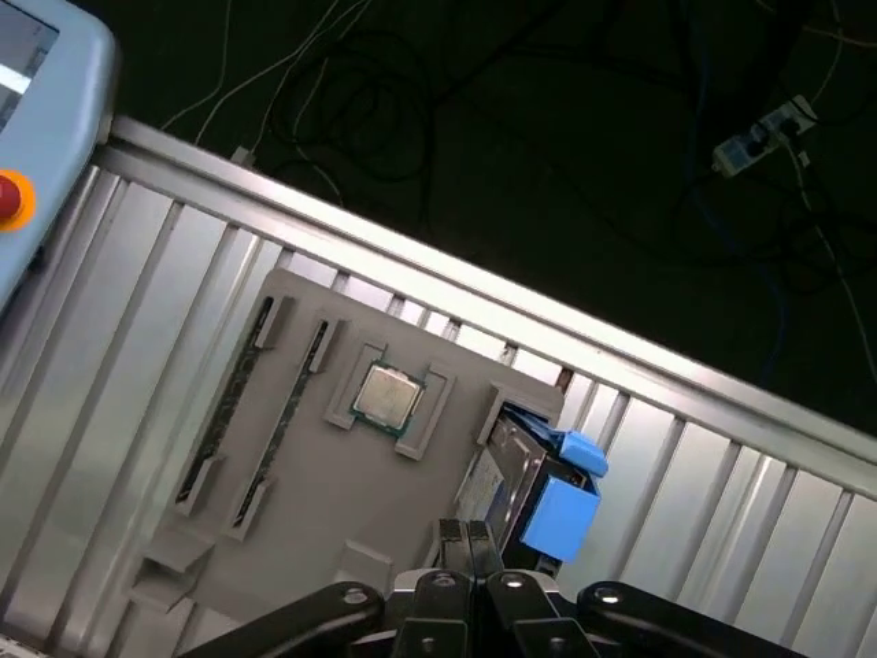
Q: Teleop here, how wide is the processor chip at (388, 396) so I can set the jaws?
[A] 0.7 cm
[B] 1.2 cm
[C] 2.0 cm
[D] 3.5 cm
A: D
Q: Find the distance between the processor chip at (388, 396) and the camera.
[A] 18.8 cm
[B] 33.3 cm
A: B
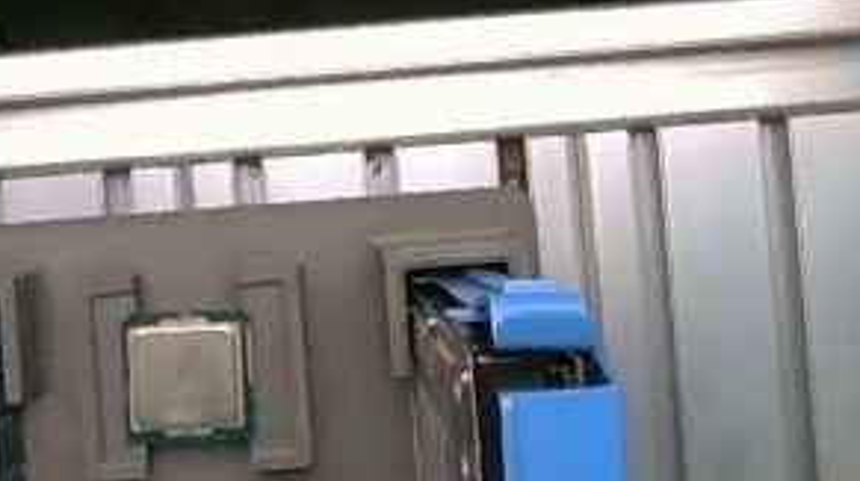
Q: Find the distance between the processor chip at (187, 361) and the camera.
[A] 58.9 cm
[B] 33.3 cm
A: B
